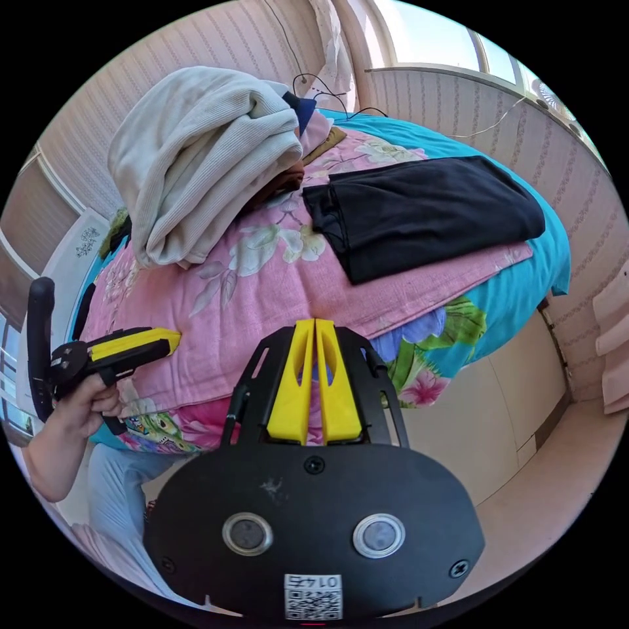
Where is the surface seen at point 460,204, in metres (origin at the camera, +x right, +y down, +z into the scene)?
(0.189, -0.152, 0.164)

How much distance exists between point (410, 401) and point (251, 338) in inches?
8.92

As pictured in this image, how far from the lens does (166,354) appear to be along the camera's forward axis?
21.8 cm

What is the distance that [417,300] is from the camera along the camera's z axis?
0.563 feet

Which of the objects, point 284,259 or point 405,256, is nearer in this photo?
point 405,256

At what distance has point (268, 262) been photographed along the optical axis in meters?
0.237

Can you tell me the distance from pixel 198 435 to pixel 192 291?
23.2cm

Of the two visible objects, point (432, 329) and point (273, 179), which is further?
point (273, 179)

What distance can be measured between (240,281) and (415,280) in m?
0.220

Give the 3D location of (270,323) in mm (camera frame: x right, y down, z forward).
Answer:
(-52, 2, 207)

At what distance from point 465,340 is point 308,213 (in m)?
0.283

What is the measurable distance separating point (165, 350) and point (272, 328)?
0.173m

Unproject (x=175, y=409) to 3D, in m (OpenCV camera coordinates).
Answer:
(-0.218, 0.137, 0.217)

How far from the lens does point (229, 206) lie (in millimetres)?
232

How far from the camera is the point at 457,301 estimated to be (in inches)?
6.55

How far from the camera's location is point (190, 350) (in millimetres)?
222

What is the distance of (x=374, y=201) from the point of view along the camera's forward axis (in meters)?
0.216

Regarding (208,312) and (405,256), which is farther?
(208,312)

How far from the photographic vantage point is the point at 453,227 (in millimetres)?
165

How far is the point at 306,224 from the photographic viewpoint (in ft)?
0.818

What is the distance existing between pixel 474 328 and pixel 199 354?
35.0 cm
